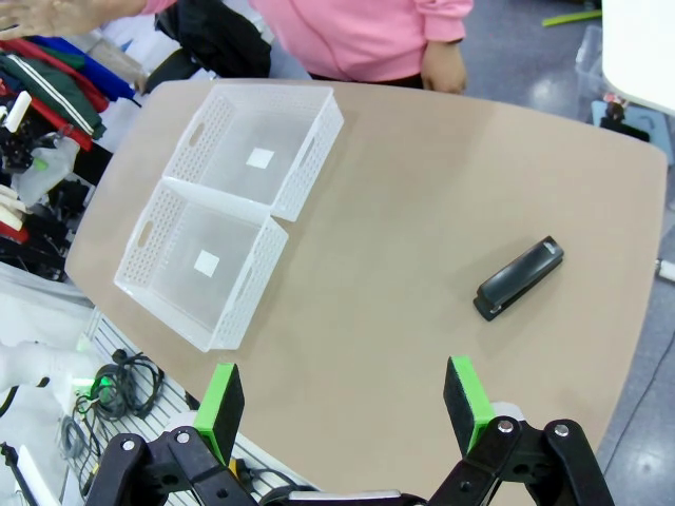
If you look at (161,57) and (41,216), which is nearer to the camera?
(41,216)

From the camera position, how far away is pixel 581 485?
0.216 ft

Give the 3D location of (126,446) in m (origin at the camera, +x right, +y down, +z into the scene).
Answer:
(-0.058, 0.051, 0.084)

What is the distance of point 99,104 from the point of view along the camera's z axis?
163.0cm

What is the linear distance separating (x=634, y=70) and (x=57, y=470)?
177.9 cm

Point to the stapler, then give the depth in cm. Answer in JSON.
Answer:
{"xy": [518, 277], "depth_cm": 38.0}

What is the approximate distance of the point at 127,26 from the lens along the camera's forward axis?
3.636m

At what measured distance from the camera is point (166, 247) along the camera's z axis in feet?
2.250

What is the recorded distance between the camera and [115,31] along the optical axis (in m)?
3.813

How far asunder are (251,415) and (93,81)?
194.5 cm

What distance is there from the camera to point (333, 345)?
0.498m

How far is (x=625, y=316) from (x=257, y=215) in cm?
51.6

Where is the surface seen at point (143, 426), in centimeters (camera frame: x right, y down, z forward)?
(-45.8, 39.2, 76.3)

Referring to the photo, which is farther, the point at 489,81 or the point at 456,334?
the point at 489,81

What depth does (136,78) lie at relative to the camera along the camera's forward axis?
2418 mm

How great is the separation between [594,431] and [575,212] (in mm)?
268

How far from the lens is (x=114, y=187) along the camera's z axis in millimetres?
863

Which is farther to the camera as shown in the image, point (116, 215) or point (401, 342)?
point (116, 215)
